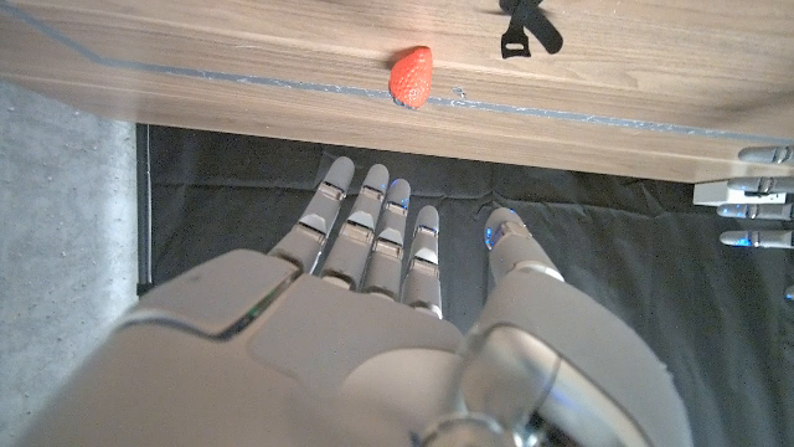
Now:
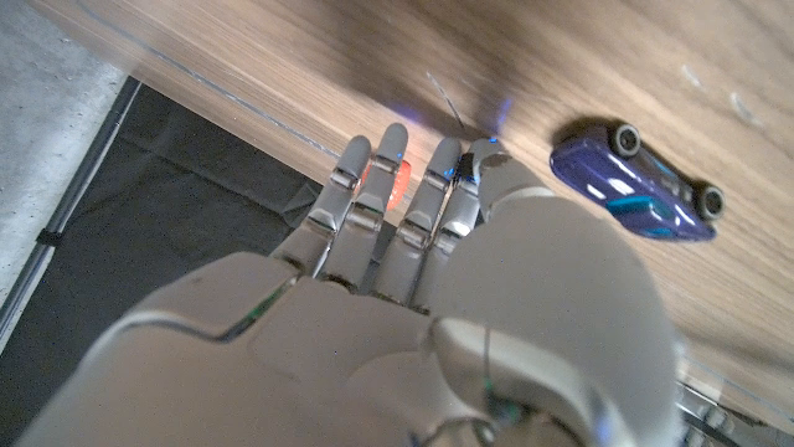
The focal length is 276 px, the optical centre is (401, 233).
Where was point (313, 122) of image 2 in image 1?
[327, 57]
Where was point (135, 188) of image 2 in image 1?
[187, 220]
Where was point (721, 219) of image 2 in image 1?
out of view
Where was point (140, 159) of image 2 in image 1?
[179, 194]
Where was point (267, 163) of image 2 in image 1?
[282, 149]
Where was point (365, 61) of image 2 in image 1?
out of view
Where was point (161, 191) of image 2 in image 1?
[208, 214]
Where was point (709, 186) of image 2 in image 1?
out of view
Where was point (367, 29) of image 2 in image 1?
out of view
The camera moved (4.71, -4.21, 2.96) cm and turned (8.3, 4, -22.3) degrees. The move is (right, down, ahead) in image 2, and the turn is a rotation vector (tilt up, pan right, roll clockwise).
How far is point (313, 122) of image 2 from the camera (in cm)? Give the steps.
In image 1: (327, 57)
Lens distortion: small, but non-square pixels can throw off triangulation
Depth ≈ 24.9 cm
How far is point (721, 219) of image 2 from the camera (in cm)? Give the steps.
In image 1: out of view, so can't triangulate
Depth ≈ 11.5 cm
